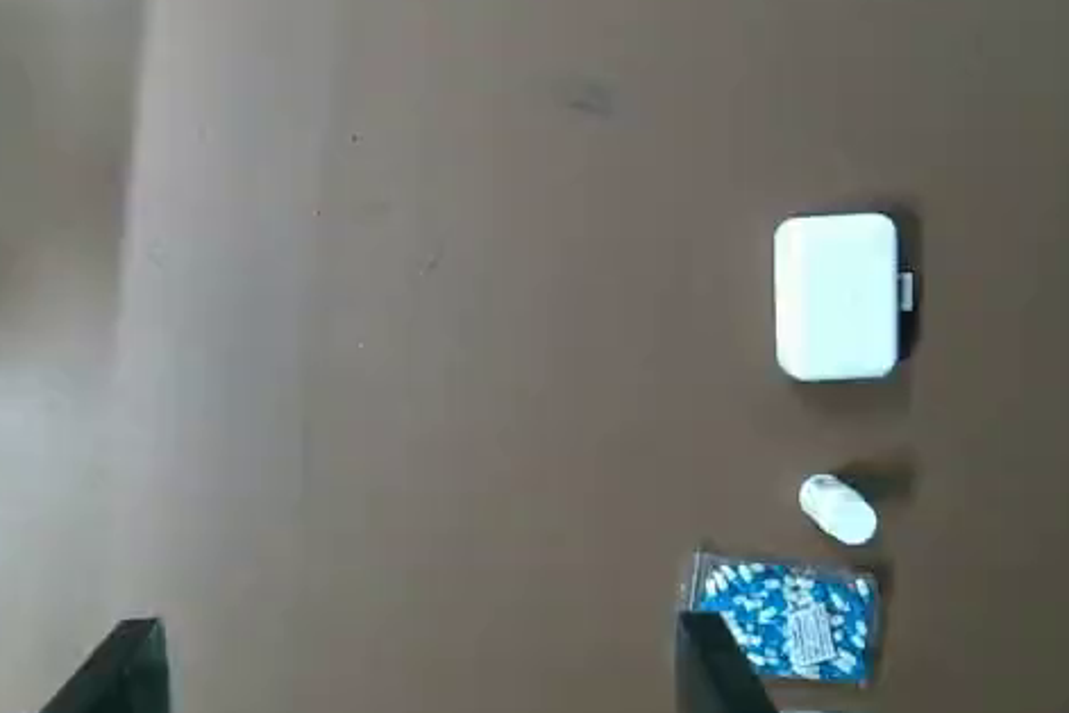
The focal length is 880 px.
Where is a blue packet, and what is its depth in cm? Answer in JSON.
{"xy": [800, 618], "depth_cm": 62.3}
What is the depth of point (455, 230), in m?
0.60
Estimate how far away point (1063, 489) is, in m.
0.62
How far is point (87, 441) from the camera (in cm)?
61.9
